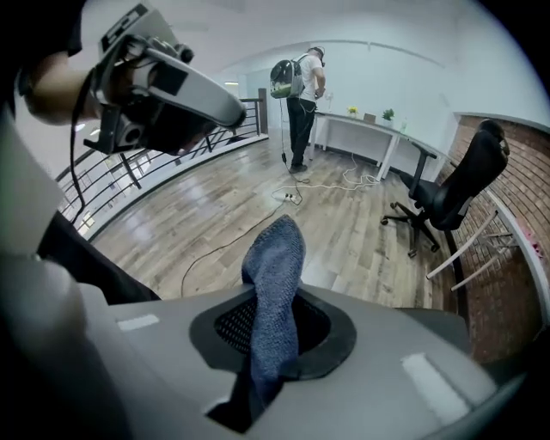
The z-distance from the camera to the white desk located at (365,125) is 1.2 m.
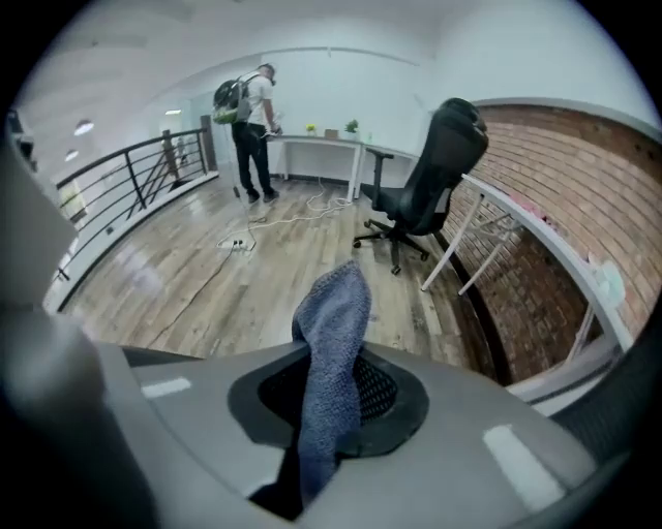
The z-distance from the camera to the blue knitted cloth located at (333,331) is 0.1 m.
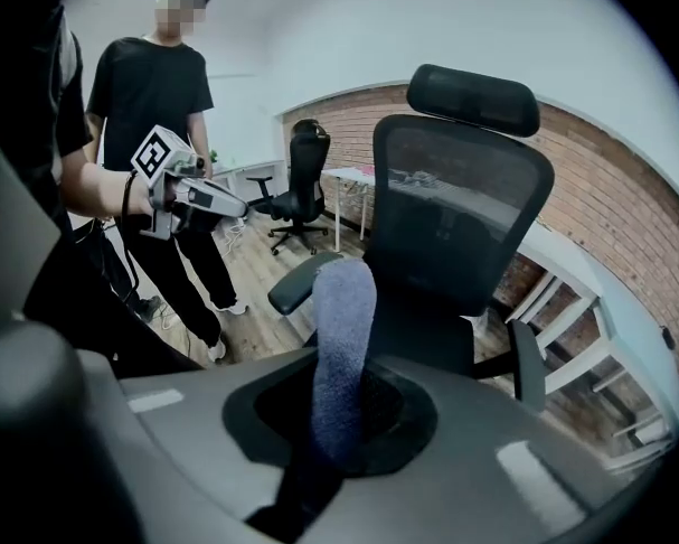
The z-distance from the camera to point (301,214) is 1.3 m.
